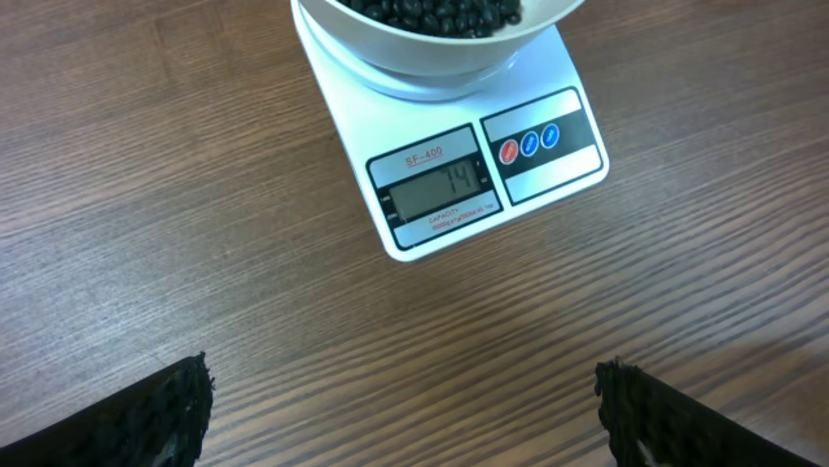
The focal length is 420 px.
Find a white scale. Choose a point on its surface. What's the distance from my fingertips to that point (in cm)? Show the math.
Where the fingertips would meet: at (411, 383), depth ≈ 9.5 cm
White scale: at (476, 144), depth ≈ 24.8 cm
Ahead = object depth - fingertip depth = 24.8 - 9.5 = 15.3 cm
Right of the fingertips ≈ 3.6 cm
Down from the fingertips ≈ -8.7 cm
Distance = sqrt(ahead^2 + right^2 + down^2) = sqrt(15.3^2 + 3.6^2 + (-8.7)^2) = 18.0 cm
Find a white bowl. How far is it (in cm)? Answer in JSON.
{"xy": [407, 52], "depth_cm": 17.6}
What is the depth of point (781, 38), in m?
0.313
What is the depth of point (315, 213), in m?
0.251
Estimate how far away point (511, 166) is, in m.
0.252
